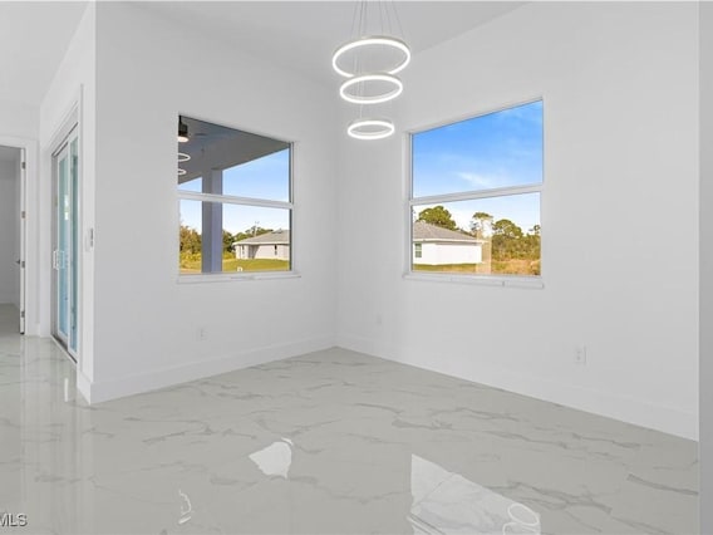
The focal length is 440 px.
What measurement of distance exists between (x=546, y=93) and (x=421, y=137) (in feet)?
4.43

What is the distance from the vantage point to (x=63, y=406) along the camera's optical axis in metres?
3.23

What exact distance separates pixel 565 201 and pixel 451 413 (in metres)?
1.86

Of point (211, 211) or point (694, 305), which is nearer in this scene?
point (694, 305)

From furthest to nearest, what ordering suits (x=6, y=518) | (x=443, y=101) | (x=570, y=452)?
1. (x=443, y=101)
2. (x=570, y=452)
3. (x=6, y=518)

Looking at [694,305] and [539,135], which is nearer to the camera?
[694,305]

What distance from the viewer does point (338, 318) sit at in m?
5.37

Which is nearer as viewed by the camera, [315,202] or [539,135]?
[539,135]

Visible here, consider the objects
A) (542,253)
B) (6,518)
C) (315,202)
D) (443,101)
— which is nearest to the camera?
(6,518)

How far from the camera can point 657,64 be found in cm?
305

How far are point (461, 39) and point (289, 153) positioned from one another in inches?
82.8

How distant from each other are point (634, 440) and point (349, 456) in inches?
71.7

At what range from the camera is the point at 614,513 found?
81.3 inches

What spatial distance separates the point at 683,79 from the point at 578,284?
4.91 feet

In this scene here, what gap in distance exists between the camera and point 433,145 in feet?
14.9

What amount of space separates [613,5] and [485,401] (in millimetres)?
3062

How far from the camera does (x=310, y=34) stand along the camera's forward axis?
161 inches

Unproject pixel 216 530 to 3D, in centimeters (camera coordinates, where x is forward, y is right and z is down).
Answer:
(187, -60, 112)

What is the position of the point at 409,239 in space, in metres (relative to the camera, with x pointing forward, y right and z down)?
(4.73, 0.56, -0.30)

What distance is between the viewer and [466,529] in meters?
1.91

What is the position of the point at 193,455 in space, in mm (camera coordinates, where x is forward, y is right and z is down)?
(2529, -942, 1085)

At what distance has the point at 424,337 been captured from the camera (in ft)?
14.7

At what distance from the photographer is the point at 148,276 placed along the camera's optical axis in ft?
12.1
